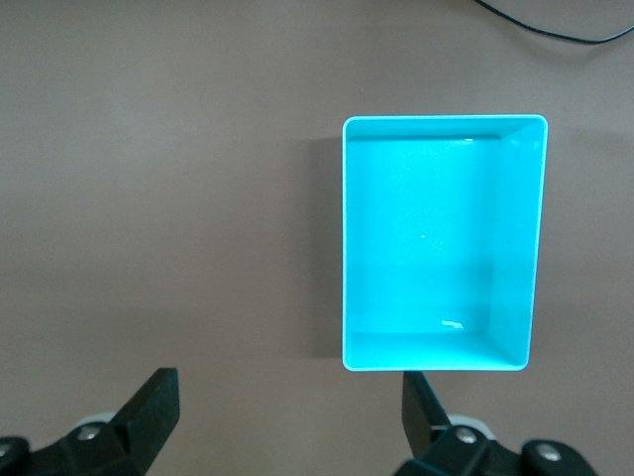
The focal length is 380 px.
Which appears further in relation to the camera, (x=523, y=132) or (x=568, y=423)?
(x=568, y=423)

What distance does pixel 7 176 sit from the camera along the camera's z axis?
1.880 feet

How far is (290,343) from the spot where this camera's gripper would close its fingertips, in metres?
0.452

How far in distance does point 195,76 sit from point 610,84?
0.587 m

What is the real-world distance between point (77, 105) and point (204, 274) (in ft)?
1.009

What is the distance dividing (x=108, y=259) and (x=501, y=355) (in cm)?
59.5

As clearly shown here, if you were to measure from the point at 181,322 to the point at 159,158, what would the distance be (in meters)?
0.255

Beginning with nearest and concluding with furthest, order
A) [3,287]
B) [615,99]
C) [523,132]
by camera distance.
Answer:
[523,132], [615,99], [3,287]

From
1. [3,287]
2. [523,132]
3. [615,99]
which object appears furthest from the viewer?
[3,287]

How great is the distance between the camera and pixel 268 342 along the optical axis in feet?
1.979

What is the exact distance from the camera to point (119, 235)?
0.583 meters

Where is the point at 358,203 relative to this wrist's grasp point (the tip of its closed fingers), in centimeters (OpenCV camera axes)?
(6.8, -11.2, 40.2)

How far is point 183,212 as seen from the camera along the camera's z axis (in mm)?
576

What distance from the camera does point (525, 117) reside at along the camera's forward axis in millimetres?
451

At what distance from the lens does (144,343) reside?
60.8 cm

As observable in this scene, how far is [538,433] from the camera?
0.615 m

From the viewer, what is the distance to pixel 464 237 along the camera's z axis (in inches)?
22.43

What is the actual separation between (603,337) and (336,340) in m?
0.415

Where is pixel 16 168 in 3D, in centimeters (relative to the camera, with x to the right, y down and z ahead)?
(-45.6, -10.7, 57.1)

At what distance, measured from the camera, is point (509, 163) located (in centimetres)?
52.7

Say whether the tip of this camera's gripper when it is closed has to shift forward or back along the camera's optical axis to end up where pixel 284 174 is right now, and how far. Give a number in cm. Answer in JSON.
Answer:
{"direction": "forward", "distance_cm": 40.0}

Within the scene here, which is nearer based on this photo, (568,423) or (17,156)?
(17,156)

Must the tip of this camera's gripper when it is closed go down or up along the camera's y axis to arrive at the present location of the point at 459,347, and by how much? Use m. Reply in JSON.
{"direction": "down", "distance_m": 0.094}

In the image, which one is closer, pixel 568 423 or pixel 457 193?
pixel 457 193

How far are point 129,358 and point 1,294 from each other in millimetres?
223

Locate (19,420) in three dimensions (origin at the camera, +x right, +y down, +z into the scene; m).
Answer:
(-0.499, 0.301, 0.633)

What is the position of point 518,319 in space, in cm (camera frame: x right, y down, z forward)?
(26.6, 10.7, 50.8)
